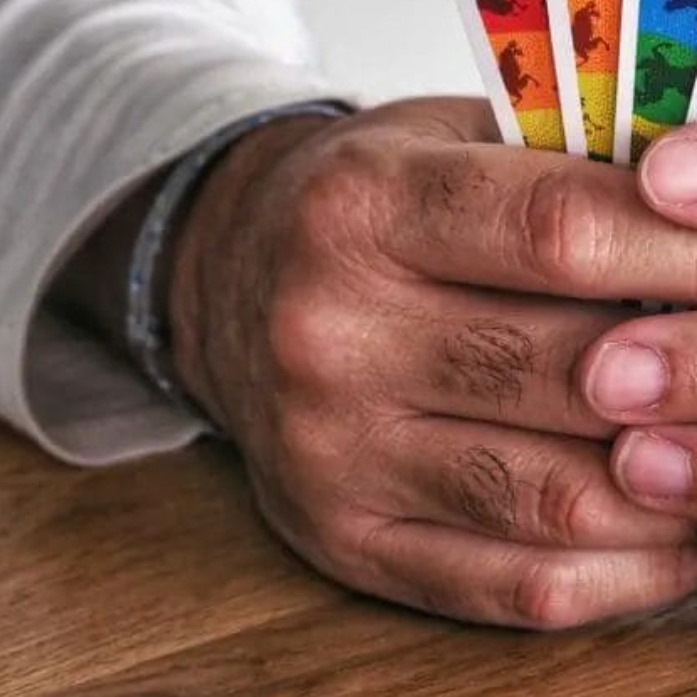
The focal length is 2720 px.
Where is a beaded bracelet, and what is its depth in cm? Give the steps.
Location: (157, 244)
Edge pixels: (140, 370), (242, 116)
Size in the image = √((242 − 140)² + (370 − 116)²) = 274 px
Physical size ≈ 5.2 cm
Depth = focal length × physical size / size in the image = 2720 × 5.2 / 274 = 51.6 cm
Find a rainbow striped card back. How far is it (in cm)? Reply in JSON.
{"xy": [667, 2], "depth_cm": 44.2}
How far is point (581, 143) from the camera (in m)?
0.453
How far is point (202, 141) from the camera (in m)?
0.500
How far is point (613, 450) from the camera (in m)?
0.449
